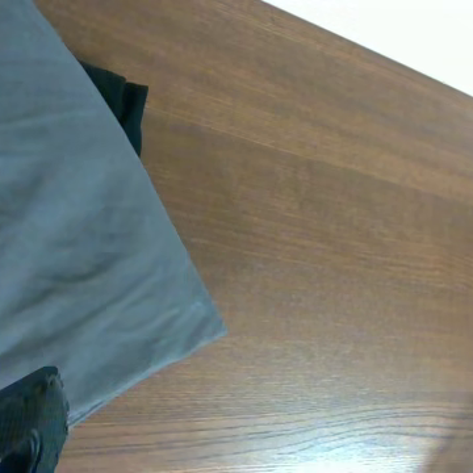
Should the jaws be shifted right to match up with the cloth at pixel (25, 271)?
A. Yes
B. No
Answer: B
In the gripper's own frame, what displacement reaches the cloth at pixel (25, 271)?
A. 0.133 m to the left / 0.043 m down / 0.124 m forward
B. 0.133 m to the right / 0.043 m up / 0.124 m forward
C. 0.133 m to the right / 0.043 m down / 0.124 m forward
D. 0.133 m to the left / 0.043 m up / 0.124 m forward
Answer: A
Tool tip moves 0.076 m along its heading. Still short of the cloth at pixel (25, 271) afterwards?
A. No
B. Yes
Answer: B
